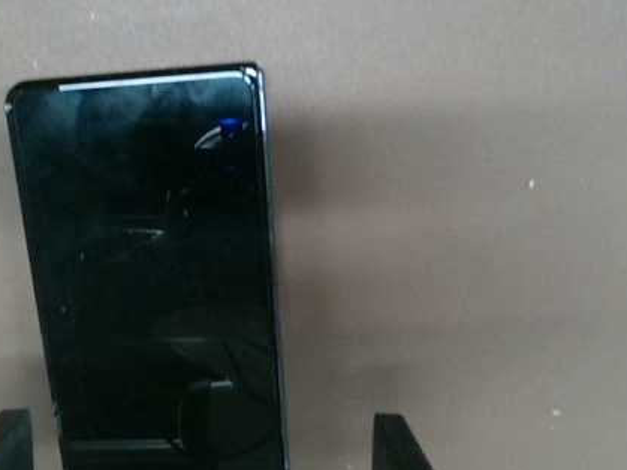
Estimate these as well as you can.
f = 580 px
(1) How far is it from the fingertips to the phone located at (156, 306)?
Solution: Around 3.8 centimetres, I'd say.
